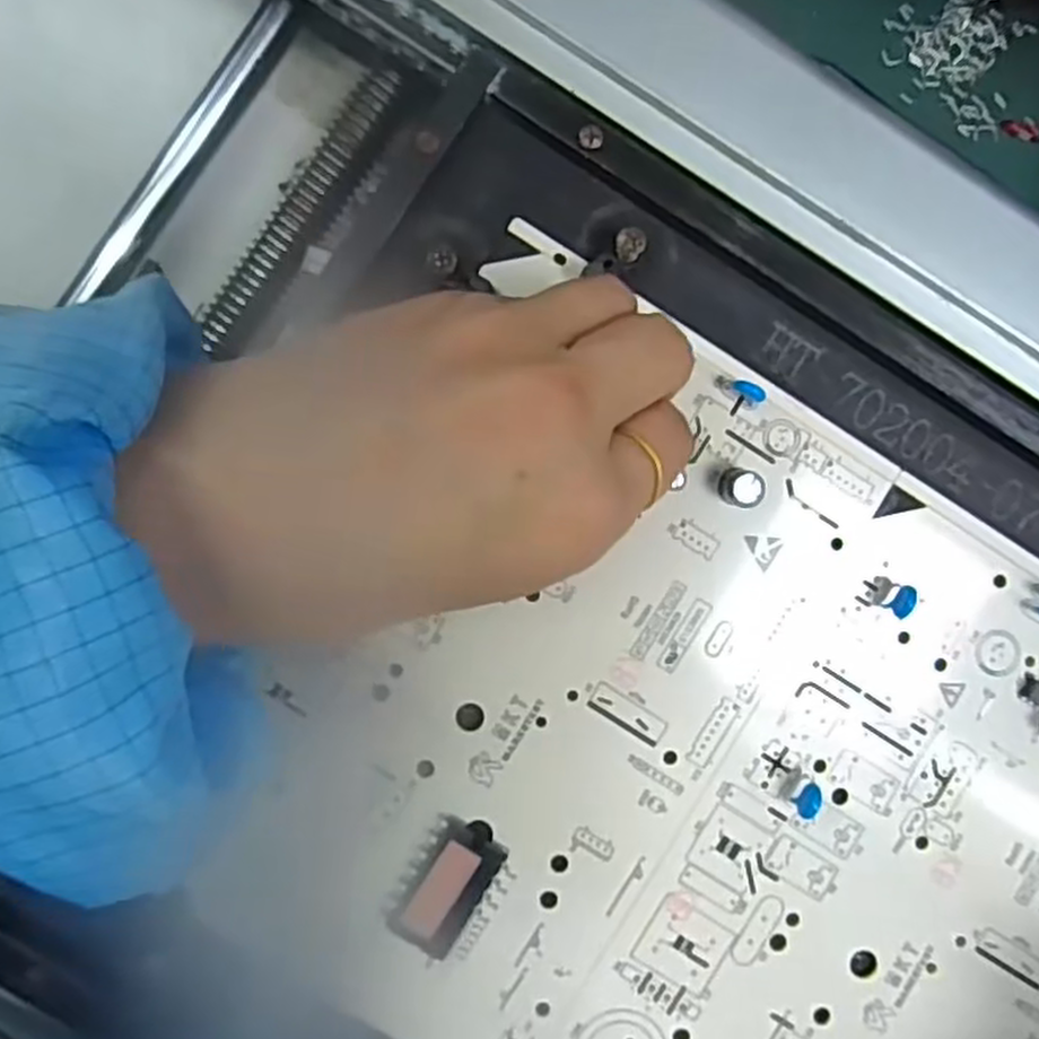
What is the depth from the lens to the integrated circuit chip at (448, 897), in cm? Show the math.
Edge pixels: (486, 822), (411, 944)
True size parallel to the image plane ≈ 3.9 cm
Apparent size = √((486 − 411)² + (944 − 822)²) = 143 px
Focal length ≈ 880 px
Distance from the camera = focal length × true size / apparent size = 880 × 3.9 / 143 = 24.0 cm
